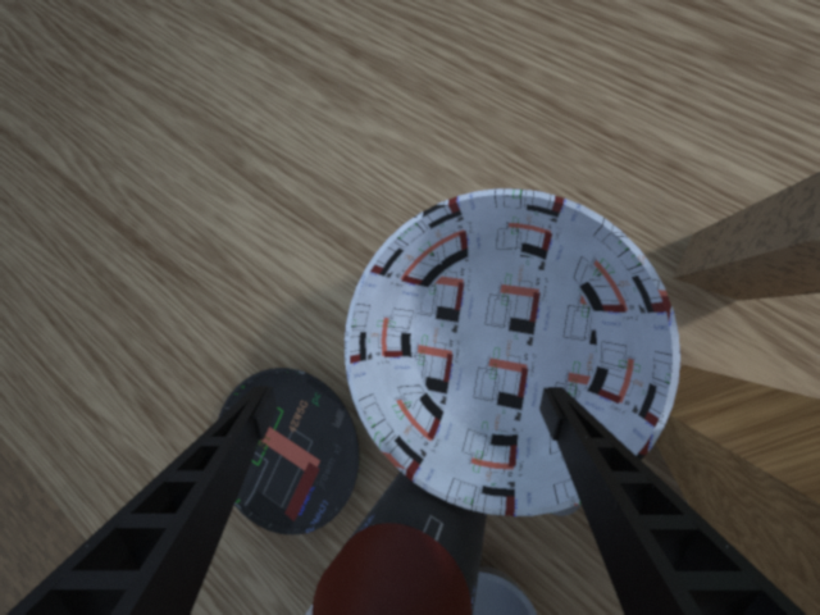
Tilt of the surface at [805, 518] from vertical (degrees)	0
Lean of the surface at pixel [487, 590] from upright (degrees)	90
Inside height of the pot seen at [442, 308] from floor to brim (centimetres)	7.9
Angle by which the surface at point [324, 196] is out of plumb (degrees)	90
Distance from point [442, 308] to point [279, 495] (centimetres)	20.6
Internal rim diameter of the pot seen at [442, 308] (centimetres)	15.9
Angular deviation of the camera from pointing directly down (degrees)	15
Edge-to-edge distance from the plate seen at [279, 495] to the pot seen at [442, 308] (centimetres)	5.3
